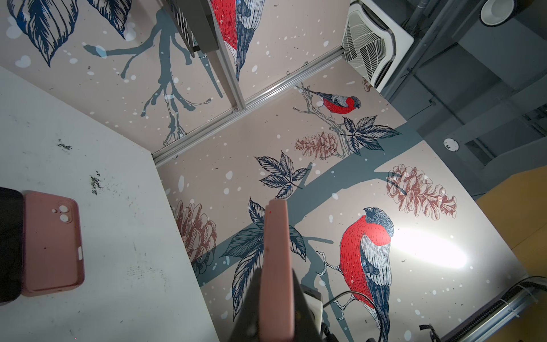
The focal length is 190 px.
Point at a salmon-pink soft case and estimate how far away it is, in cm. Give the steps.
Location: (54, 255)
Opposite edges: (53, 292), (55, 195)
Size in the image = √((55 - 53)² + (292 - 195)²) = 97 px
Actual size ≈ 15.2 cm
Distance = focal length × actual size / size in the image = 190 × 15.2 / 97 = 29.8 cm
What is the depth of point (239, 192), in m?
0.751
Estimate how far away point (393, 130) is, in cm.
74.5
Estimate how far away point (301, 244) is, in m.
0.674
